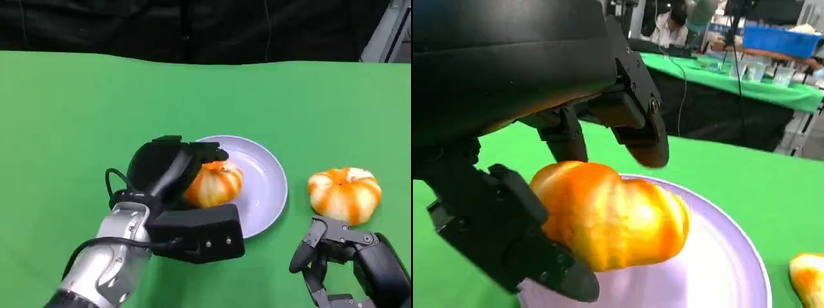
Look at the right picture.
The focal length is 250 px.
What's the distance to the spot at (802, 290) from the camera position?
20.0 centimeters
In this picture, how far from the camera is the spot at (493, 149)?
36.4 centimeters
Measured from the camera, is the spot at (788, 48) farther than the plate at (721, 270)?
yes
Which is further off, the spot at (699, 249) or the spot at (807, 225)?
the spot at (807, 225)
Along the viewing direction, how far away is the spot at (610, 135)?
47.5 centimeters
